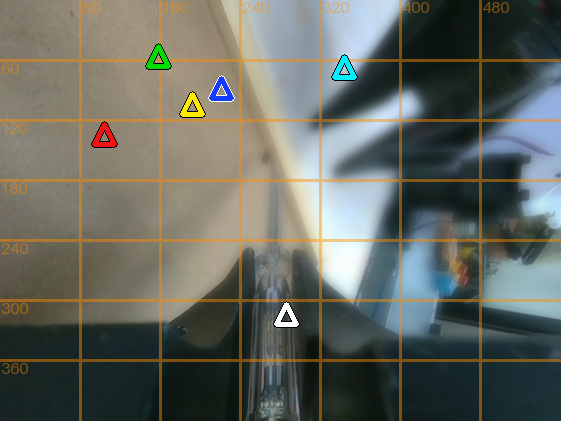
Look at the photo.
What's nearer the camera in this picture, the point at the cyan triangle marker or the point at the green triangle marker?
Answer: The point at the green triangle marker
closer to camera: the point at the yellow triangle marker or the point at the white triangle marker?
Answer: The point at the white triangle marker
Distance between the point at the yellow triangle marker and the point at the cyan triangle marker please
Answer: Around 8.3 inches
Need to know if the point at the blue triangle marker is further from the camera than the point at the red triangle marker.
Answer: Yep
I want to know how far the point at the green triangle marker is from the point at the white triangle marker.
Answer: Around 4.1 inches
